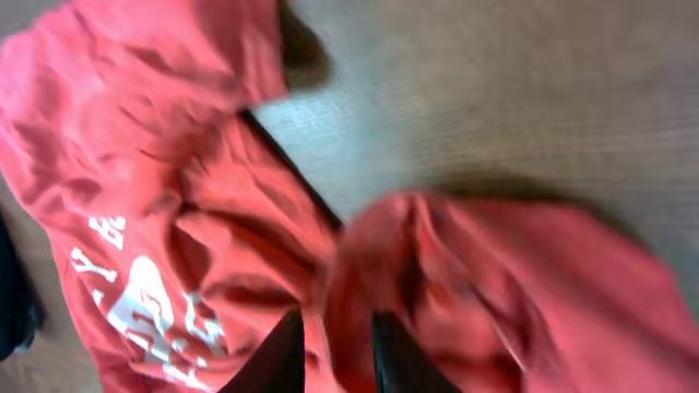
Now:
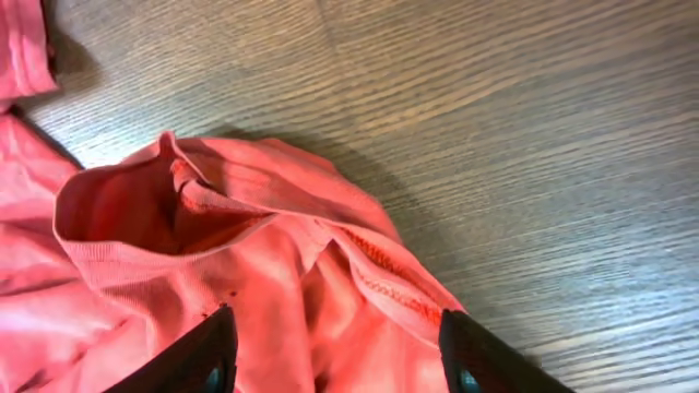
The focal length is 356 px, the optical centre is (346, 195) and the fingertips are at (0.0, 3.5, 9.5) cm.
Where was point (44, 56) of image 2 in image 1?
[278, 58]
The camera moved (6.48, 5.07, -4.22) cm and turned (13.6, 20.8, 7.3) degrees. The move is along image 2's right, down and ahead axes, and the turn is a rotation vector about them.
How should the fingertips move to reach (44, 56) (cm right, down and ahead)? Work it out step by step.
Same point in image 1: (278, 58)
Lens distortion: small
Corrected for the turn = (278, 58) rotated by (-13.6, -20.8, -7.3) degrees = (122, 155)
Shift in y = 155 - 56 = 99 px
Pixels from centre = 155 - 195 = -40 px
Depth = (focal length * move down - pixels from centre * move ahead) / shift = (356 * 5.07 - (-40) * (-4.22)) / 99 = (1804.92 - 168.8) / 99 = 1636.12 / 99 = 16.5 cm
Right of the camera ~ -14.2 cm
Down from the camera ~ -6.5 cm
Offset = (right, down, depth) - fingertips = (-14.2, -6.5, 16.5) - (0.0, 3.5, 9.5) = (-14.2, -10.0, 7.0) cm
Between the fingers? no
